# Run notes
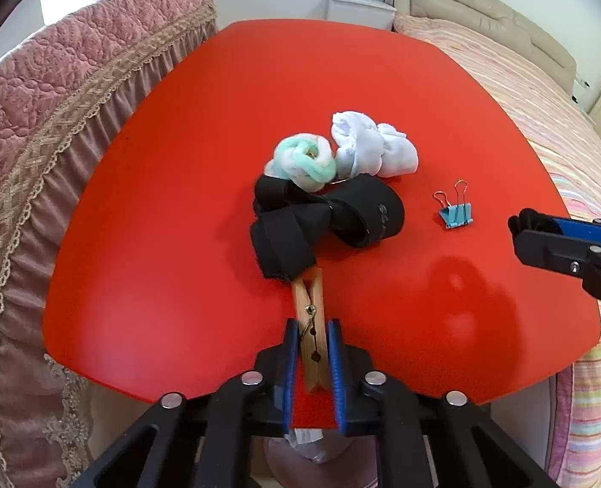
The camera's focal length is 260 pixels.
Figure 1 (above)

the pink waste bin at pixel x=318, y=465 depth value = 38.1 centimetres
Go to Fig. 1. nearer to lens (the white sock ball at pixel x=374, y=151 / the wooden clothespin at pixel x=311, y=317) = the wooden clothespin
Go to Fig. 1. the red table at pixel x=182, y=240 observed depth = 15.1 centimetres
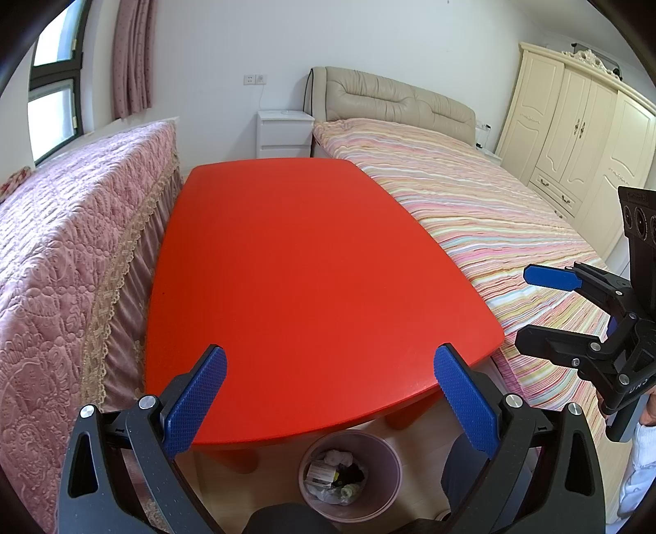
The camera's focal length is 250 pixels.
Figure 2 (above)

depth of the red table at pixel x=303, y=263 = 39.3 centimetres
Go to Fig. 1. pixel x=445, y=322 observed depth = 13.0 centimetres
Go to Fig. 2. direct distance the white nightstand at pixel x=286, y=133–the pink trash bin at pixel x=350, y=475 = 172.5 centimetres
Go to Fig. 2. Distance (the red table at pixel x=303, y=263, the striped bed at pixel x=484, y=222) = 71.9 centimetres
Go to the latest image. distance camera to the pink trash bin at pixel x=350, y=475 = 49.7 centimetres
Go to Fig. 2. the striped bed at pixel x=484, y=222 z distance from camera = 76.7 centimetres
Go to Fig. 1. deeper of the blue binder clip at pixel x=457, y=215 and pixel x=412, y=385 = the blue binder clip at pixel x=457, y=215
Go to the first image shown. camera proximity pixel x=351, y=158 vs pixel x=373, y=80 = pixel x=351, y=158
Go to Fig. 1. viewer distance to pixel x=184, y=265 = 14.3 centimetres
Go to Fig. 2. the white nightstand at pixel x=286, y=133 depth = 141.5 centimetres
